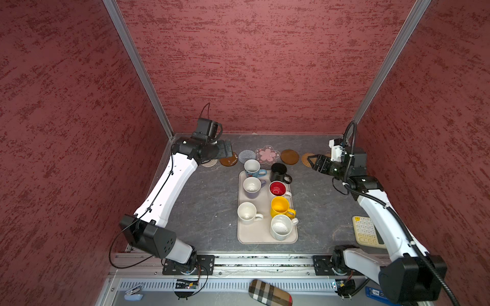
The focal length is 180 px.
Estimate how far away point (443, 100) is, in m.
0.645
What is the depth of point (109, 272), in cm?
75.0
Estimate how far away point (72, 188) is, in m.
0.586
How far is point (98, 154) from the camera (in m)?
0.684
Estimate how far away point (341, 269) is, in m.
0.696
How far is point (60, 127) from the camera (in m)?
0.546
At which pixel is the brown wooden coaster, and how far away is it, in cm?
(290, 157), 111.5 cm
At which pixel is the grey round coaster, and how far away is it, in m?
(244, 155), 1.116 m
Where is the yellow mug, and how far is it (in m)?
(279, 205), 0.897 m
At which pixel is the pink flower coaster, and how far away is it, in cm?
(267, 155), 112.7 cm
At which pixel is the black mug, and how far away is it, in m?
(278, 173), 0.997 m
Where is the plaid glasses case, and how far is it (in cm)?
(260, 290), 67.7 cm
